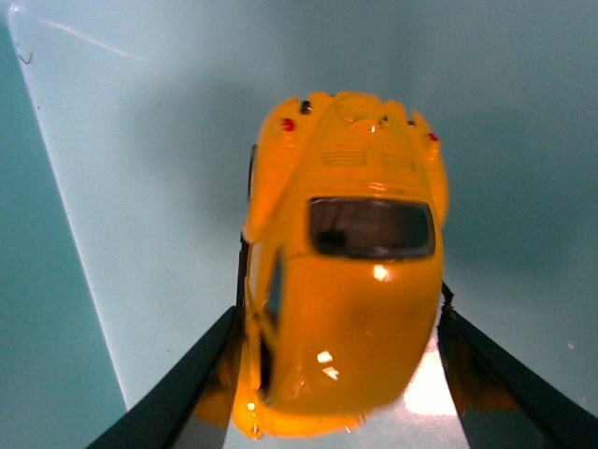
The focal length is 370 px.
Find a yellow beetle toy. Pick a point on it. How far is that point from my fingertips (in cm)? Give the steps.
Where the fingertips would meet: at (331, 308), depth ≈ 10.2 cm
Yellow beetle toy: at (351, 253), depth ≈ 7.1 cm
Ahead = object depth − fingertip depth = 7.1 − 10.2 = -3.1 cm
Right of the fingertips ≈ 0.1 cm
Down from the fingertips ≈ -1.7 cm
Distance = √(ahead² + right² + down²) = √((-3.1)² + 0.1² + (-1.7)²) = 3.5 cm
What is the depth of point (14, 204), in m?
0.14
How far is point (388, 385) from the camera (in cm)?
7.7
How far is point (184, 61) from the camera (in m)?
0.15
